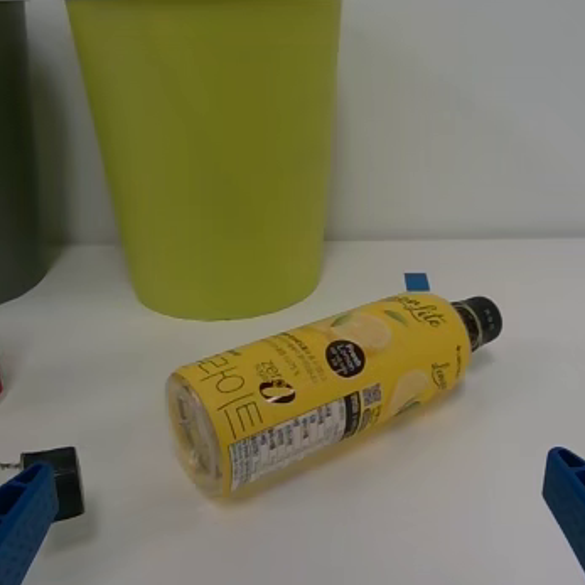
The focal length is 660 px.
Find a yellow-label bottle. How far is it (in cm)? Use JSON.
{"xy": [231, 422], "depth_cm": 29.2}
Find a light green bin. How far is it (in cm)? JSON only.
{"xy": [218, 144], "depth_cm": 43.1}
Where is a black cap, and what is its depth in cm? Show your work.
Pixel: (481, 321)
Opposite edges: (472, 298), (490, 340)
Apparent size = sqrt((490 - 472)**2 + (340 - 298)**2) = 46 px
Real size ~ 2.8 cm
Depth = focal length * real size / apparent size = 660 * 2.8 / 46 = 40.2 cm
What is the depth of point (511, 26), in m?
0.568
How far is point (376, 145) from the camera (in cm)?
61.4
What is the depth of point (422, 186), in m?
0.631
